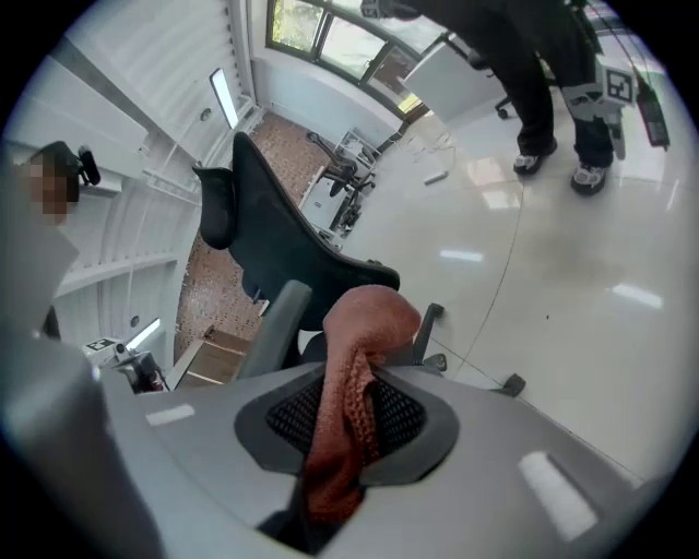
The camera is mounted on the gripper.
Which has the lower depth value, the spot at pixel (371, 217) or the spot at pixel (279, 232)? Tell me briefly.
The spot at pixel (279, 232).
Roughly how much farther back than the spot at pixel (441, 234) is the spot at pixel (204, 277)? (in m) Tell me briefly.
Around 1.83 meters deeper.
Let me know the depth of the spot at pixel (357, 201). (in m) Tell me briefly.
Approximately 2.42 meters.
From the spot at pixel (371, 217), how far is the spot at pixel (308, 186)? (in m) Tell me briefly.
The distance is about 2.00 meters.
